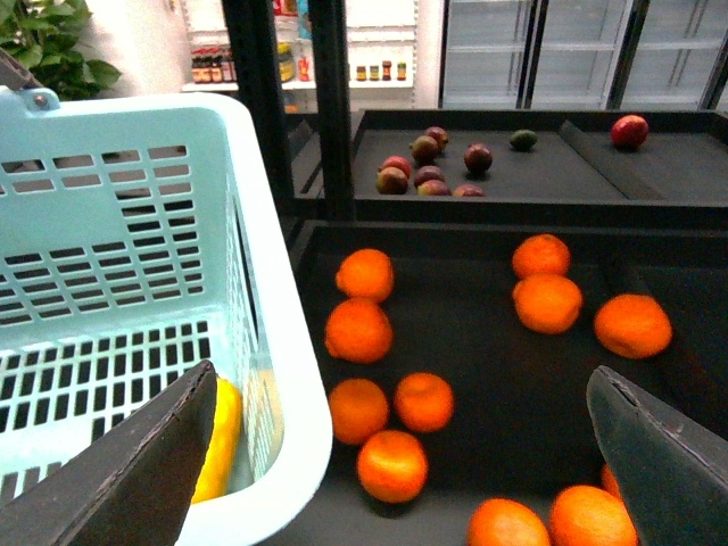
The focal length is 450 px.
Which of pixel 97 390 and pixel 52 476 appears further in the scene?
pixel 97 390

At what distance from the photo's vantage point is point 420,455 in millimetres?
483

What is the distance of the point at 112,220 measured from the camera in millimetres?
339

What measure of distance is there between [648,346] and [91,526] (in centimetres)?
72.1

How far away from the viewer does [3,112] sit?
0.27 meters

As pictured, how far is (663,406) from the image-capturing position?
8.5 cm

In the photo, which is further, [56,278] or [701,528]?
[56,278]

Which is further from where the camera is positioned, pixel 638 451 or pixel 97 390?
pixel 97 390

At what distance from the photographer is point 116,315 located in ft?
1.27

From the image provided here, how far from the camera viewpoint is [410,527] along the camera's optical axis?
0.46 m

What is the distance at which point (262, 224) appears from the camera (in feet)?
0.76

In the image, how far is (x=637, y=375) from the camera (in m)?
0.64

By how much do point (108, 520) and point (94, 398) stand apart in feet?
1.12

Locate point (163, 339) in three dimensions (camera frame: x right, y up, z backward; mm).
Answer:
(-175, -53, -391)

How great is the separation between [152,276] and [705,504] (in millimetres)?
385

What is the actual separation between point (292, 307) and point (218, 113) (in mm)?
166

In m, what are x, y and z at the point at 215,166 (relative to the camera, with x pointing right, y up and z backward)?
(-0.108, 0.081, -0.327)
